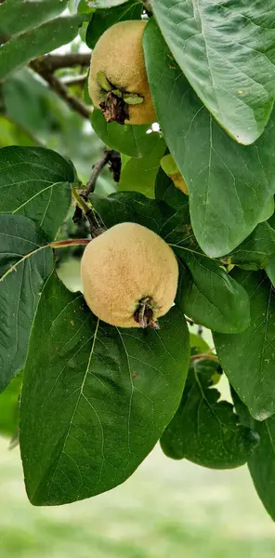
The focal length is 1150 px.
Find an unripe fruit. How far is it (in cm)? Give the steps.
Position in the image: (129, 276)
Edge pixels: (118, 224), (140, 326)
Apparent span = √((140 − 118)² + (326 − 224)²) = 104 px
Physical span ≈ 4.9 cm
Distance = focal length × physical span ÷ apparent span = 1150 × 4.9 ÷ 104 = 54.2 cm
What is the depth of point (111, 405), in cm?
59.0
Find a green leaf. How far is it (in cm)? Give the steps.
Position in the image: (95, 396)
Edge pixels: (52, 504), (121, 329)
Apparent span = √((121 − 52)² + (504 − 329)²) = 188 px
Physical span ≈ 9.6 cm
Distance = focal length × physical span ÷ apparent span = 1150 × 9.6 ÷ 188 = 58.7 cm
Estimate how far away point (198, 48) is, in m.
0.489
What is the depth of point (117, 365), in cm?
59.1
